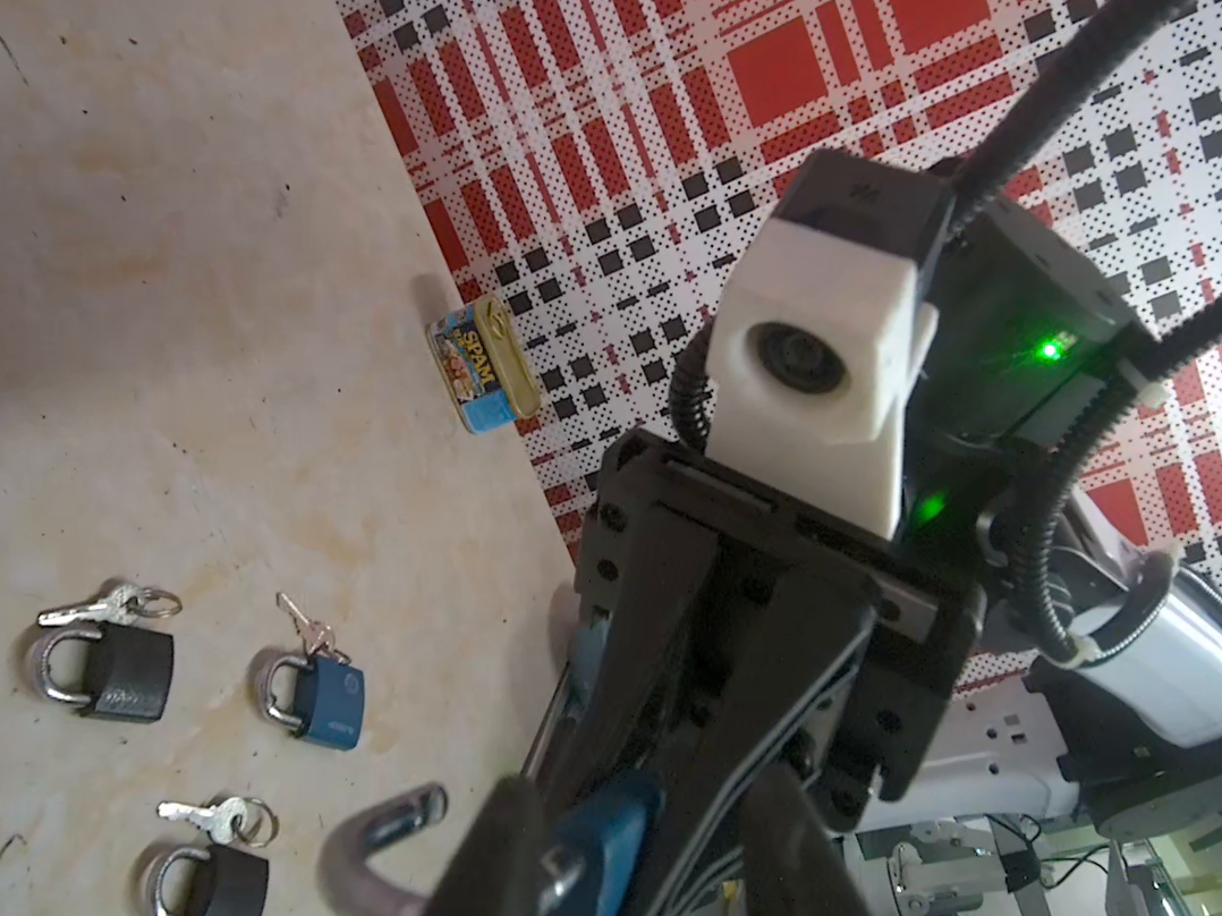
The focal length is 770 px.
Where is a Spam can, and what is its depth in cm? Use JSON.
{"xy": [478, 348], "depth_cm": 61.6}
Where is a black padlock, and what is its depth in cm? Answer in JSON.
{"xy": [229, 891], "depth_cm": 30.1}
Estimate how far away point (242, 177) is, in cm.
46.8
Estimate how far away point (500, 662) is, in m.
0.563
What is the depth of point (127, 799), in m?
0.289
